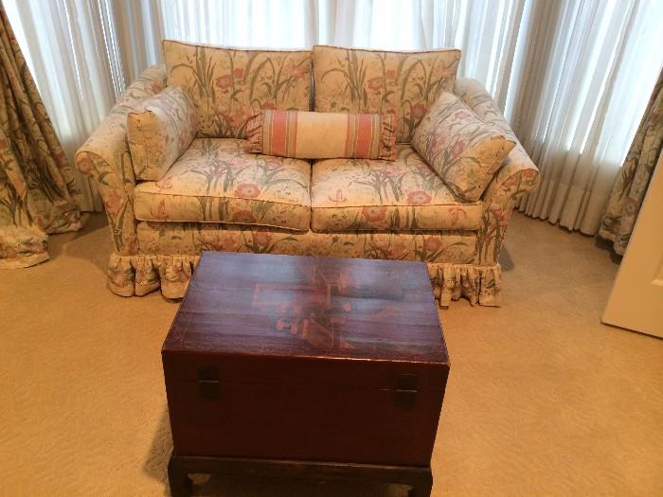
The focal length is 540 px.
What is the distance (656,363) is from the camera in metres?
1.94

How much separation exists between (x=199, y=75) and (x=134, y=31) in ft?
1.74

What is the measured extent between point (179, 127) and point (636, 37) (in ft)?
6.42

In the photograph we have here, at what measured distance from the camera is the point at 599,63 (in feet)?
8.04

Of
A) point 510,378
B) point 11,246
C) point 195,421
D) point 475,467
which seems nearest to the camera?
point 195,421

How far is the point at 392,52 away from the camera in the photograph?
2.37 m

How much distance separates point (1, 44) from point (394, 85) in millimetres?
1599

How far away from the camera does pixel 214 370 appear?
1.21 m

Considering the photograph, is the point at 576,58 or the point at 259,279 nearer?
the point at 259,279

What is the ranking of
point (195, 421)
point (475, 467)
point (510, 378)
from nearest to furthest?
point (195, 421)
point (475, 467)
point (510, 378)

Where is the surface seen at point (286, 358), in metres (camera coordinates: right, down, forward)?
(-0.10, 0.24, 1.19)

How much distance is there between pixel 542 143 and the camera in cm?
277

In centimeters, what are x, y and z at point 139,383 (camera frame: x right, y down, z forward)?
(-62, 44, 175)

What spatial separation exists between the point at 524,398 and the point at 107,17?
2.37m

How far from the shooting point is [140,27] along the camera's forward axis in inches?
100

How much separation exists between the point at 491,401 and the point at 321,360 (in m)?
0.81

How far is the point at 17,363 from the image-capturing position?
5.92 ft

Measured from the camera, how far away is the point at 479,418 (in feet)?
5.52

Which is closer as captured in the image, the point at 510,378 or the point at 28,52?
the point at 510,378

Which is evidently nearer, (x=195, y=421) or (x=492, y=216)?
(x=195, y=421)

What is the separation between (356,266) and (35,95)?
170 cm

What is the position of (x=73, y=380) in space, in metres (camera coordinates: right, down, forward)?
(-0.83, 0.43, 1.75)

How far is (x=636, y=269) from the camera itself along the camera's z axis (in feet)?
6.45
